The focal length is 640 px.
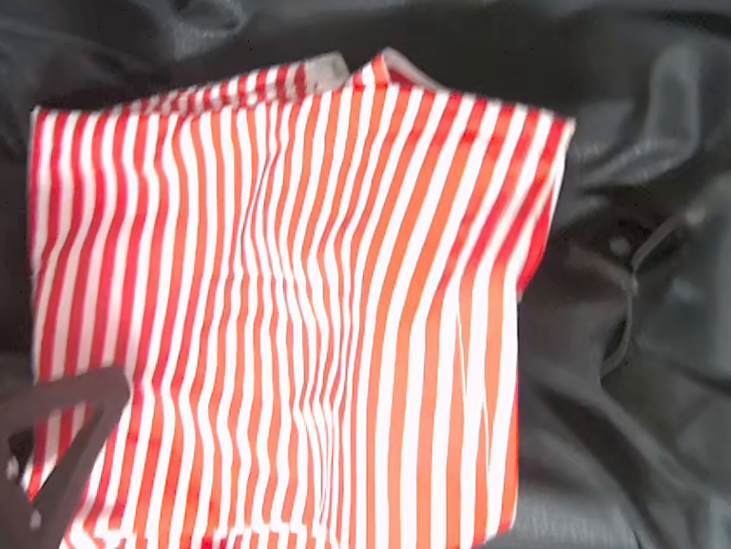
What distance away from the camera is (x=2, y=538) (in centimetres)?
24.4

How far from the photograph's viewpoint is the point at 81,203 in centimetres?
30.3

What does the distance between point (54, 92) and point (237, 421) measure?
0.17 meters

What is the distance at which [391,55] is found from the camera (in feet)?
0.81

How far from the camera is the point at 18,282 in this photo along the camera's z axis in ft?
1.03

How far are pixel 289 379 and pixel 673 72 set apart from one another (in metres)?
0.18

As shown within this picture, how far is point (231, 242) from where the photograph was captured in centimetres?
27.9

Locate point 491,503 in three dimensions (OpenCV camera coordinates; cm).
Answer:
(4.2, 7.1, 20.8)

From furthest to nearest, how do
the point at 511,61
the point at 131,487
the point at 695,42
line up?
the point at 131,487
the point at 511,61
the point at 695,42

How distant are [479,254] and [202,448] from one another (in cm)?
14.8

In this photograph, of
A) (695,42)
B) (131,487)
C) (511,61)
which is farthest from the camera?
(131,487)

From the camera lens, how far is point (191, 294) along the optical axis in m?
0.29

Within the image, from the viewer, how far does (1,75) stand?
0.980ft

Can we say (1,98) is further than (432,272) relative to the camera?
Yes

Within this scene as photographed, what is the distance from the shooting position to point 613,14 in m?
0.23

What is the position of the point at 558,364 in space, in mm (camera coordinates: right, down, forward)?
(75, 33, 240)

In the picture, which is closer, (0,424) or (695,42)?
(695,42)

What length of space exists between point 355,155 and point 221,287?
0.09 meters

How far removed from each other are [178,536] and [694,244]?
0.24 metres

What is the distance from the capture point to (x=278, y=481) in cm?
26.7

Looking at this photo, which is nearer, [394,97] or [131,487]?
[394,97]

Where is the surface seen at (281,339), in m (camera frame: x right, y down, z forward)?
(-0.033, 0.025, 0.266)

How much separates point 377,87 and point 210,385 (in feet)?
0.45
